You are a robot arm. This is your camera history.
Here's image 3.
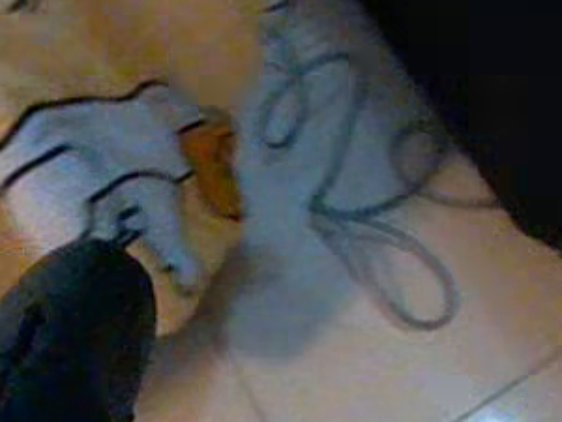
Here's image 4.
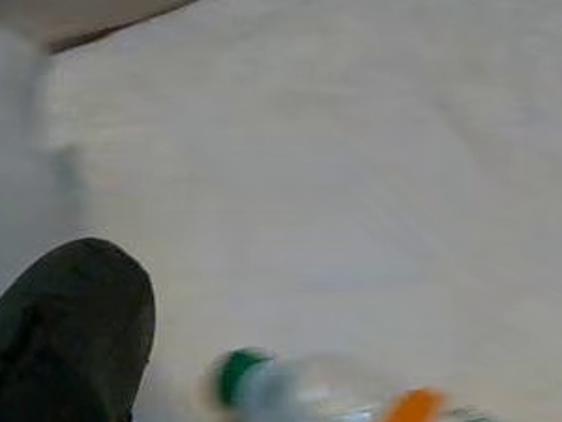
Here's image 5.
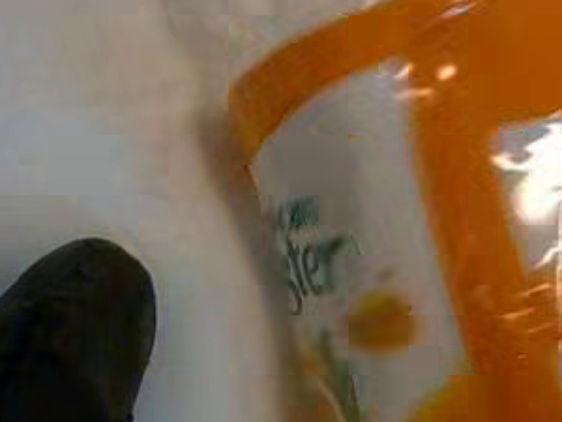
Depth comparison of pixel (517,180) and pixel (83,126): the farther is pixel (83,126).
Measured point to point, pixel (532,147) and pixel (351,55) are 2.4 centimeters apart.
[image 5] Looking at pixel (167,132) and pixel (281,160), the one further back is pixel (167,132).
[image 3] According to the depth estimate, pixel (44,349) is 7.4 centimeters from the camera.
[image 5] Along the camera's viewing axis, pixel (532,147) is 8.6 centimeters out.
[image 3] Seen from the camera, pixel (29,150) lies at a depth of 49.9 centimeters.
